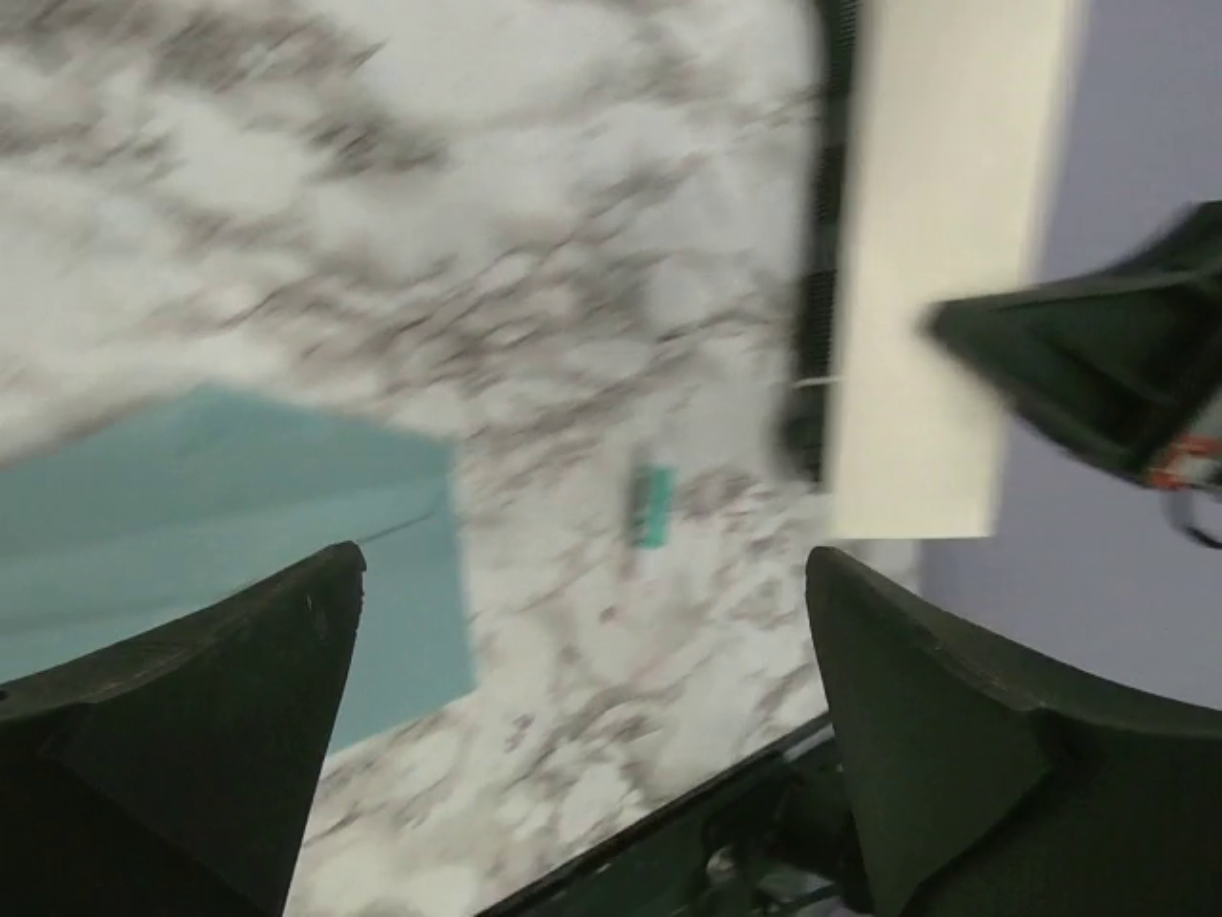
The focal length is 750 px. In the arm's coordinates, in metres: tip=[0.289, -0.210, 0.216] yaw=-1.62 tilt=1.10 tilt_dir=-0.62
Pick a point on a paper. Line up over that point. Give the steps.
Paper: pixel (965, 85)
Going straight down, the gripper lands at: (220, 509)
Offset right in the image ≈ 0.149 m
Offset up in the image ≈ 0.141 m
Image right, in the arm's axes = (cos(yaw), sin(yaw)) = (cos(-1.62), sin(-1.62)) = (-0.049, -0.999)
Image up, in the arm's axes = (-sin(yaw), cos(yaw)) = (0.999, -0.049)
Move = offset right * image right + offset up * image up = 0.149 * (-0.049, -0.999) + 0.141 * (0.999, -0.049) = (0.134, -0.156) m
Target = tip + move = (0.289, -0.210) + (0.134, -0.156) = (0.423, -0.366) m
Distance to move = sqrt(0.134^2 + (-0.156)^2) = 0.206 m
Already lined up (within 0.02 m)? 0.206 >= 0.02, so no
